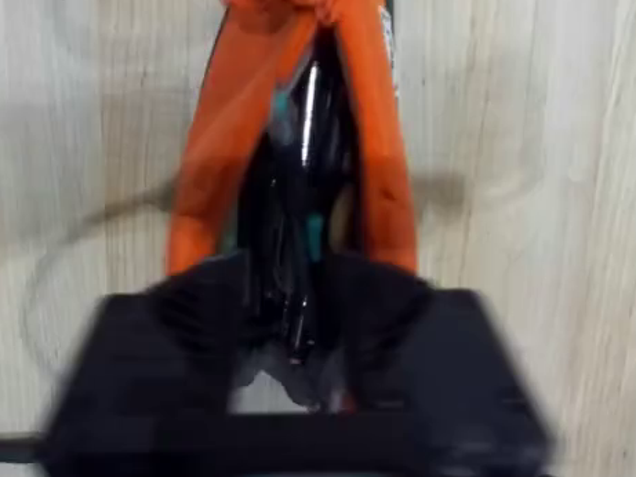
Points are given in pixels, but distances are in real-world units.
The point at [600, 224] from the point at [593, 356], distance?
around 81 millimetres
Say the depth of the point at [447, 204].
around 288 millimetres
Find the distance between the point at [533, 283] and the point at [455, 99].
around 116 millimetres
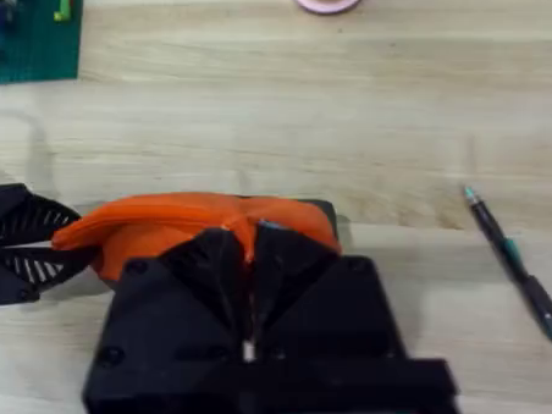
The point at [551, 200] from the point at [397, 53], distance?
around 191 millimetres
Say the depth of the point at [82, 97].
around 460 millimetres
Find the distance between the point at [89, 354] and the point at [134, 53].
around 309 millimetres
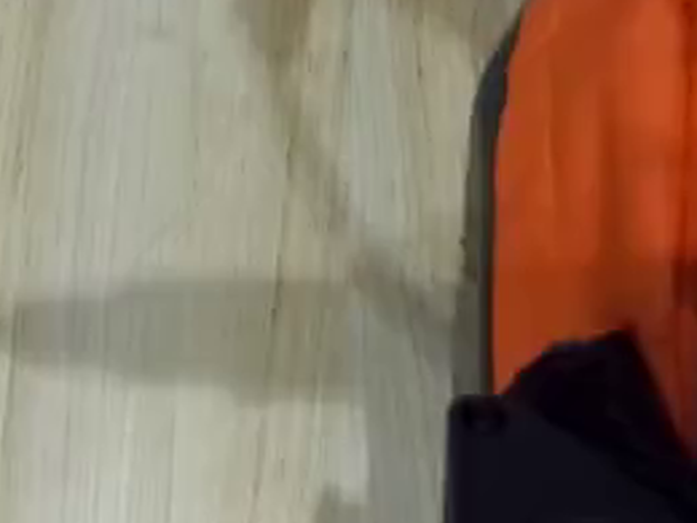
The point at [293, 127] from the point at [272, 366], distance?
around 69 millimetres
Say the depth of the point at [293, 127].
around 287 millimetres
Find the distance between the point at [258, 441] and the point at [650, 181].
around 132 millimetres
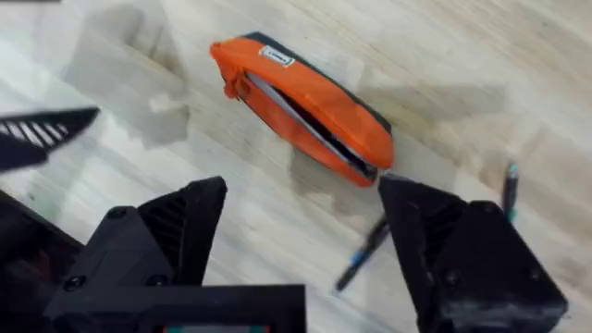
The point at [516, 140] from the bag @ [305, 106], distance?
around 256 millimetres
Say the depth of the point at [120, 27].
around 440 millimetres
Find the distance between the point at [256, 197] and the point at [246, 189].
around 17 millimetres
